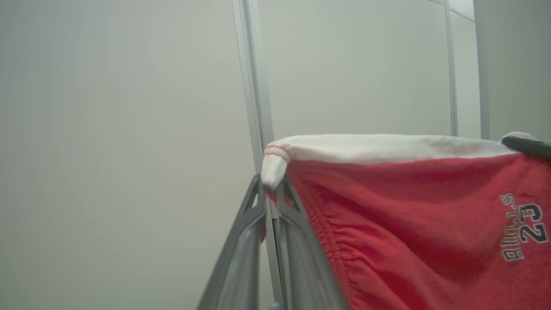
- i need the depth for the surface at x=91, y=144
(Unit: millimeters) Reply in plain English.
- The surface at x=91, y=144 appears at a camera distance of 403 millimeters.
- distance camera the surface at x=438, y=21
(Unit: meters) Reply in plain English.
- In this image, the depth of the surface at x=438, y=21 is roughly 0.850 meters.
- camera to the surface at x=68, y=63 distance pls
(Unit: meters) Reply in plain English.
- The range from the camera to the surface at x=68, y=63 is 0.376 meters.
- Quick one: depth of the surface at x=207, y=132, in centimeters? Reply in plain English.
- The camera is separated from the surface at x=207, y=132 by 51.1 centimeters.
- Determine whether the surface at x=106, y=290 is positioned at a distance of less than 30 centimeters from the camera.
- Nope
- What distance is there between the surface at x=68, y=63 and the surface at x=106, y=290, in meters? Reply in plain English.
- The actual distance between the surface at x=68, y=63 and the surface at x=106, y=290 is close to 0.457 meters.
